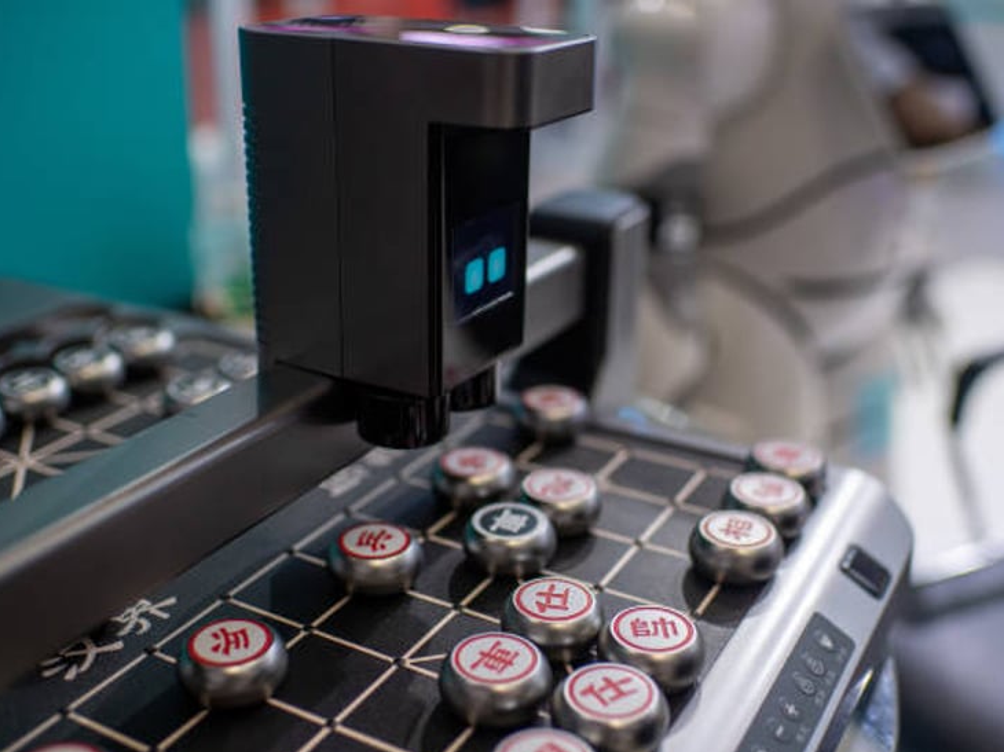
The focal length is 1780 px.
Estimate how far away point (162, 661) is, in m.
0.508
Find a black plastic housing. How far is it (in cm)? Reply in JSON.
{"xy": [398, 198], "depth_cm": 50.5}
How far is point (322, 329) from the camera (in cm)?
53.5
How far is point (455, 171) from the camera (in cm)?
50.8
